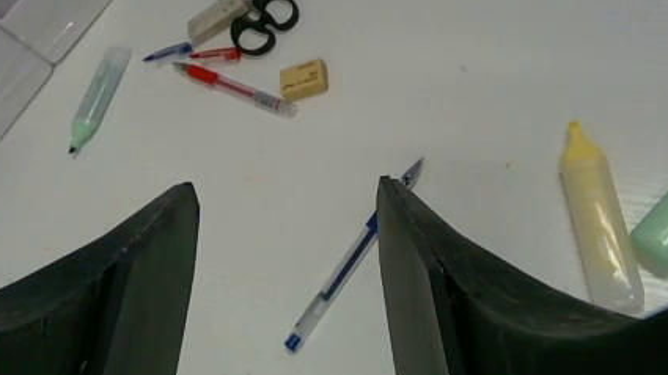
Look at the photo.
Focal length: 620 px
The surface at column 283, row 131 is 0 mm above the table.
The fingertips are 220 mm off the table.
